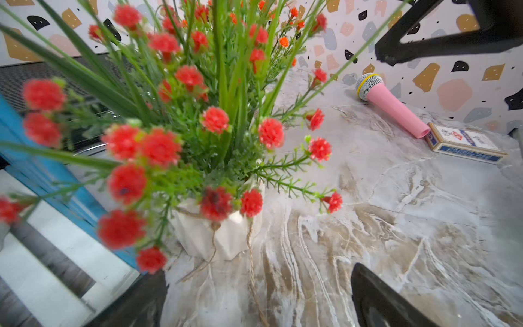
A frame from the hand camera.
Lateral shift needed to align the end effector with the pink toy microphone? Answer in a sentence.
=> With respect to the gripper tips, the lateral displacement of the pink toy microphone is 0.260 metres to the right.
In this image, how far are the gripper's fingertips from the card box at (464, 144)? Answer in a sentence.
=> The gap between the jaw tips and the card box is about 0.390 metres.
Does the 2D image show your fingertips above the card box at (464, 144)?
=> No.
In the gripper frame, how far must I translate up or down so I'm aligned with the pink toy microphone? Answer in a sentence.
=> In the gripper's own frame, the pink toy microphone's up/down displacement from the approach line is 0.027 metres up.
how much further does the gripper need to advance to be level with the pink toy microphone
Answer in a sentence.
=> The approach-axis offset between the TCP and the pink toy microphone is 0.309 metres.
